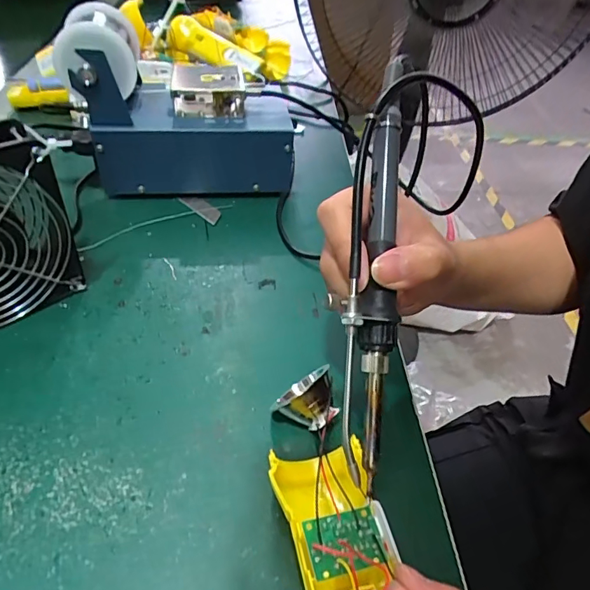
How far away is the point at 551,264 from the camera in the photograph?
35.5 cm

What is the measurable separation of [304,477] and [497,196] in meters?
1.716

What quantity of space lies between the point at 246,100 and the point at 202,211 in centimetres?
10.9

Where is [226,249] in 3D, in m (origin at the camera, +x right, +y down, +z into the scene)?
(-0.060, -0.039, 0.410)

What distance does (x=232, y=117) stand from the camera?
0.435 metres

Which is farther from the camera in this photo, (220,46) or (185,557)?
(220,46)

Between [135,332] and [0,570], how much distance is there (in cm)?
15.5

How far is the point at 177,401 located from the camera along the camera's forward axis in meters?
0.299

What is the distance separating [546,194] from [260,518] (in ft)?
6.392

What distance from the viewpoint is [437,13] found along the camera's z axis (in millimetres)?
610

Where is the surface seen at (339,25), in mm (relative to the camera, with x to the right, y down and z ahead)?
(57, -344, 608)

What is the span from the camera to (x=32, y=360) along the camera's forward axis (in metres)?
0.311

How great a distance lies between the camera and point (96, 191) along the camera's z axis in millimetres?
457

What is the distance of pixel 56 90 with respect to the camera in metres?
0.532

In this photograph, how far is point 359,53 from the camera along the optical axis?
0.670 metres

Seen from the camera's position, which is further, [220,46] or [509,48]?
[220,46]

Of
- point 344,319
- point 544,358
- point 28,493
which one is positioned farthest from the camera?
point 544,358

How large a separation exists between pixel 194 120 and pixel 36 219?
17.6 centimetres

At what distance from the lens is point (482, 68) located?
645 millimetres

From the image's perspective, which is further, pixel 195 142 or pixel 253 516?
pixel 195 142

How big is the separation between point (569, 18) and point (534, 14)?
0.064 metres

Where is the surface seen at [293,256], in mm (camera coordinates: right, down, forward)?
(-1, -34, 414)

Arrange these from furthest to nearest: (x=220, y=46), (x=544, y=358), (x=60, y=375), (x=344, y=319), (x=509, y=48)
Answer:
(x=544, y=358) → (x=220, y=46) → (x=509, y=48) → (x=60, y=375) → (x=344, y=319)
